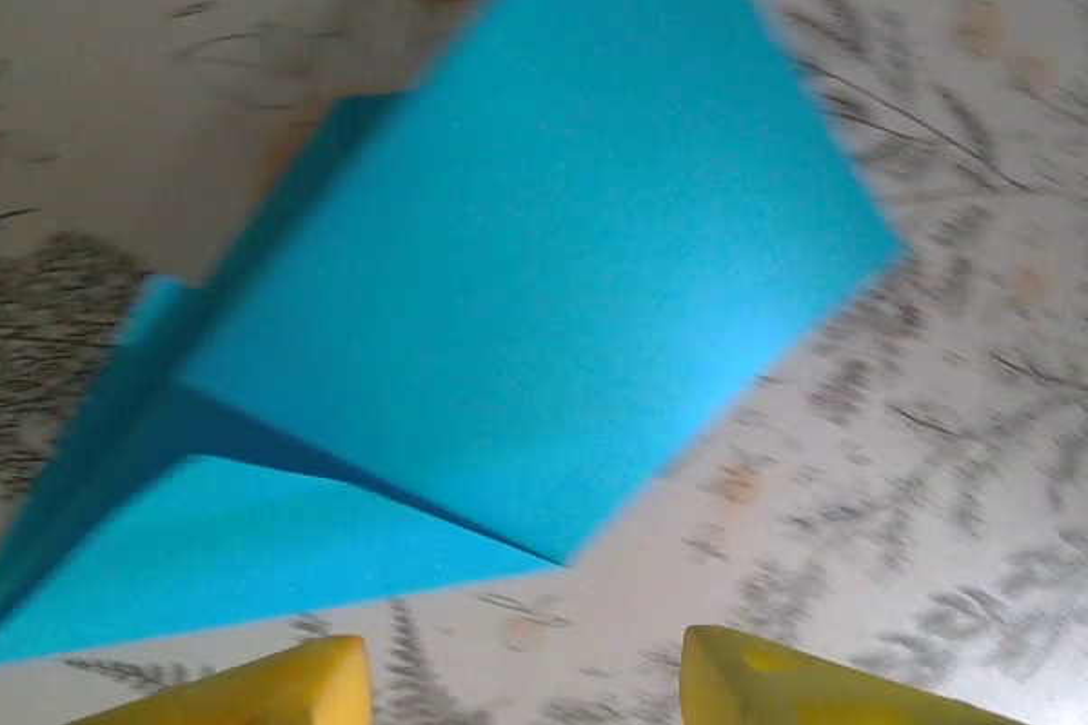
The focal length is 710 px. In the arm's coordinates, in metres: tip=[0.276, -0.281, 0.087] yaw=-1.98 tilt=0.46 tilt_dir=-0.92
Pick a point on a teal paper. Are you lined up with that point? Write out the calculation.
Teal paper: at (525, 269)
Where the gripper would land: (459, 553)
Error right in the picture ≈ 0.009 m
Error up in the picture ≈ 0.056 m
Picture right, in the arm's axes = (cos(yaw), sin(yaw)) = (cos(-1.98), sin(-1.98)) = (-0.398, -0.917)
Picture up, in the arm's axes = (-sin(yaw), cos(yaw)) = (0.917, -0.398)
Move = error right × picture right + error up × picture up = 0.009 × (-0.398, -0.917) + 0.056 × (0.917, -0.398) = (0.048, -0.031) m
New position = tip + move = (0.276, -0.281) + (0.048, -0.031) = (0.324, -0.312) m
Length of the move = √(0.048² + (-0.031)²) = 0.057 m
Lined up (within 0.02 m)? 0.057 ≥ 0.02, so no
